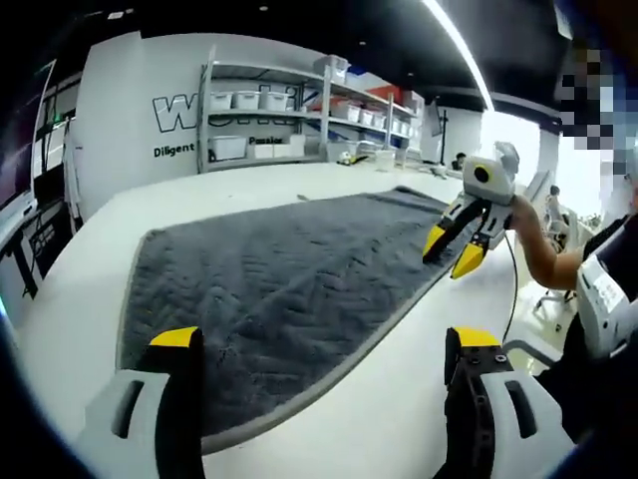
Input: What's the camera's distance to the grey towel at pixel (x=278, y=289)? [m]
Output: approx. 0.193m
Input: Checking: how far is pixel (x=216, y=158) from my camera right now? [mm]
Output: approx. 2016mm
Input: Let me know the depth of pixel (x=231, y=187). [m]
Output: approx. 0.608m
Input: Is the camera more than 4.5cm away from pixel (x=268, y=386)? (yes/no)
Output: yes
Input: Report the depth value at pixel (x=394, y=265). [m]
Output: approx. 0.245m
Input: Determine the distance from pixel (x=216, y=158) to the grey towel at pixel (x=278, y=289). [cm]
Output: approx. 234.6cm
